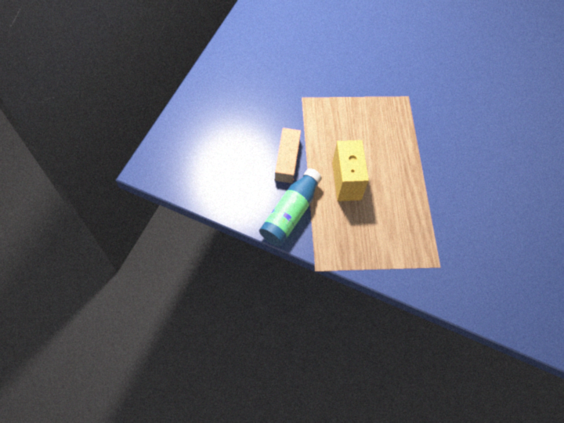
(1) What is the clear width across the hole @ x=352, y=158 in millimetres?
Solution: 14
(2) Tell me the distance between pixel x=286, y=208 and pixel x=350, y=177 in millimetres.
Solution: 114
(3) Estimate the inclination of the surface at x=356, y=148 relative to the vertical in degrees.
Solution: 90
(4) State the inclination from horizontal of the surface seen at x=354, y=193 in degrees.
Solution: 90
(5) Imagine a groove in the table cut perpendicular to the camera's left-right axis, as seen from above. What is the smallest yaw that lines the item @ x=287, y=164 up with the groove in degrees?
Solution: 4
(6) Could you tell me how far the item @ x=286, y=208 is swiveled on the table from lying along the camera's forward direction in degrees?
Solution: 27
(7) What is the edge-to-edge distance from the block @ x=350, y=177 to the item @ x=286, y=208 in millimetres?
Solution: 25
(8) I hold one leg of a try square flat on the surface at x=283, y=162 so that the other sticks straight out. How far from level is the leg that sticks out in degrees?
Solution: 90
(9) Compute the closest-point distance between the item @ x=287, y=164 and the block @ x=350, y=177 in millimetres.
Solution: 63
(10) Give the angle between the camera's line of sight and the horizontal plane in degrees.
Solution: 64
